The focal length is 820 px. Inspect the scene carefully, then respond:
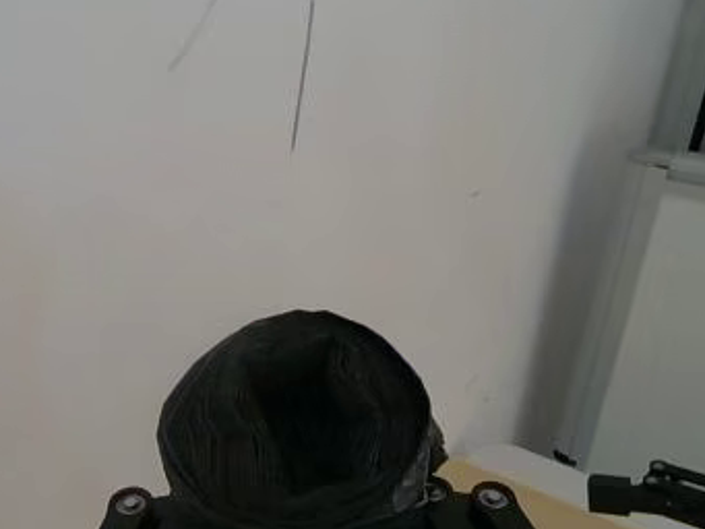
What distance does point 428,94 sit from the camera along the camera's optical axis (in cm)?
46.8

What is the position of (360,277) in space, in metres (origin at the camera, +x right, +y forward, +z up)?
(0.004, 0.458, -0.008)

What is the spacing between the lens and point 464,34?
48.4cm

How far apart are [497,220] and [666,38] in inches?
19.16

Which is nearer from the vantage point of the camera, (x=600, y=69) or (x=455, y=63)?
(x=455, y=63)

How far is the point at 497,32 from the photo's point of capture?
1.725 ft

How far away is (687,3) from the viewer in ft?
3.406

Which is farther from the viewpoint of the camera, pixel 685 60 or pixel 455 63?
pixel 685 60

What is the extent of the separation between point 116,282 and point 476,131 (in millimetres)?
319

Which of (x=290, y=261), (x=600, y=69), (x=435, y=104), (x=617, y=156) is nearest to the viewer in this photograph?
(x=290, y=261)

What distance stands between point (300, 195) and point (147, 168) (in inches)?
4.17

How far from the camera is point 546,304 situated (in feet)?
2.860

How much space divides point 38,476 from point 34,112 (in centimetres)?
12.6

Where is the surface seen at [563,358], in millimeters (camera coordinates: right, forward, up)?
(247, 976, -113)

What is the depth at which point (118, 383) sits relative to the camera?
0.304 meters

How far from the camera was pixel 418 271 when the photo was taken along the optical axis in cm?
52.8

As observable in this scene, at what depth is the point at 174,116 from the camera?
0.948ft

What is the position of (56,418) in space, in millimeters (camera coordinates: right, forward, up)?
(-105, 277, -54)

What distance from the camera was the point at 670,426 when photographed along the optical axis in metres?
0.927

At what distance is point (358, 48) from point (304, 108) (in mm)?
47

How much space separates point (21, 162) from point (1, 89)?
0.88 inches

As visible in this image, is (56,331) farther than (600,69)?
No

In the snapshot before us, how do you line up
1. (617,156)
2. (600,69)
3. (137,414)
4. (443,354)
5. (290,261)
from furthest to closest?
1. (617,156)
2. (600,69)
3. (443,354)
4. (290,261)
5. (137,414)
